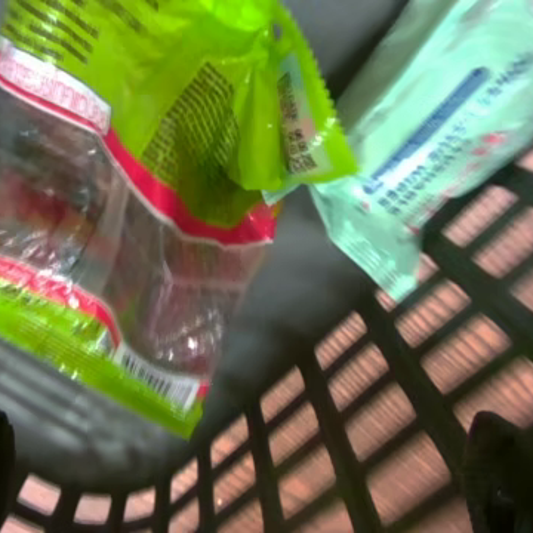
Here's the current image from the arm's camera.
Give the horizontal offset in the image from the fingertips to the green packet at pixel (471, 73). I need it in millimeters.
Right 74 mm.

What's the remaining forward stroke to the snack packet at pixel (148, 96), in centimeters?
8.6 cm.

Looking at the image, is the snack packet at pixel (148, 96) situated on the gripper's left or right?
Left.

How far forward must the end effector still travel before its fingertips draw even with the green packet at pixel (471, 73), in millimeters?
87 mm.

